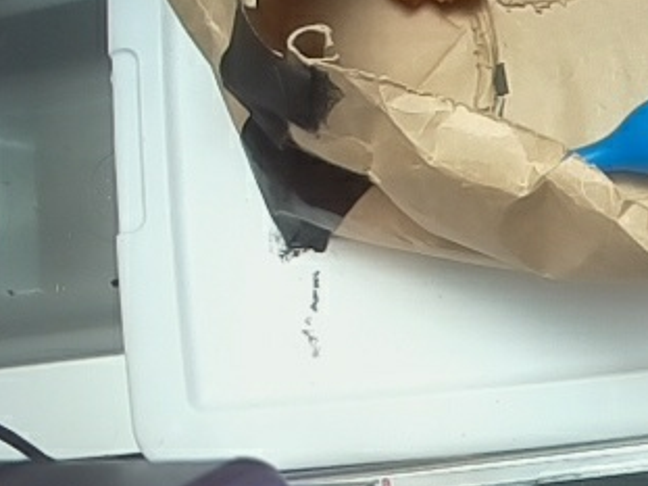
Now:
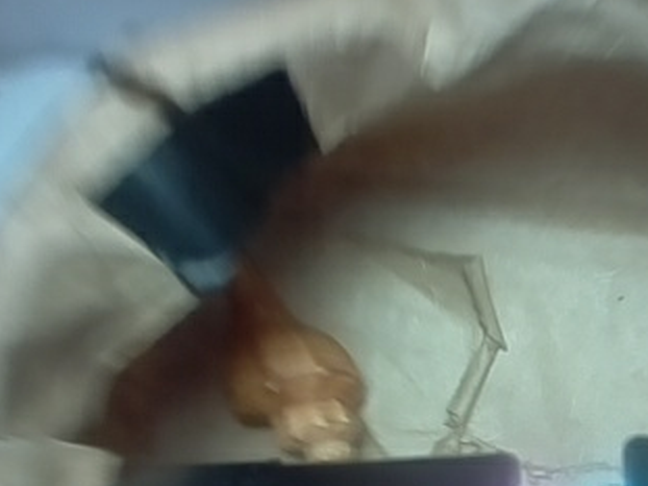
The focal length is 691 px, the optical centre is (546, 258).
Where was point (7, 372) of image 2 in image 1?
out of view
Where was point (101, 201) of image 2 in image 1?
out of view
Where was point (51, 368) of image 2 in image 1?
out of view
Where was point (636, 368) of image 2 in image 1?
out of view
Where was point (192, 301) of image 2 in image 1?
out of view
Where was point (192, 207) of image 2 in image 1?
out of view
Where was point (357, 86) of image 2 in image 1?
out of view
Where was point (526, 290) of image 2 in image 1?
out of view
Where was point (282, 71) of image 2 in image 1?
out of view
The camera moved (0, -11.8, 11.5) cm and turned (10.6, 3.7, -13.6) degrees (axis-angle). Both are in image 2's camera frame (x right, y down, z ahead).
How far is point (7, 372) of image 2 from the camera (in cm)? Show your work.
Match in image 1: out of view, so can't triangulate
Depth by eye ≈ 10.3 cm
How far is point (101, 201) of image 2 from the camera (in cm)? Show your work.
Match in image 1: out of view, so can't triangulate
Depth by eye ≈ 10.6 cm
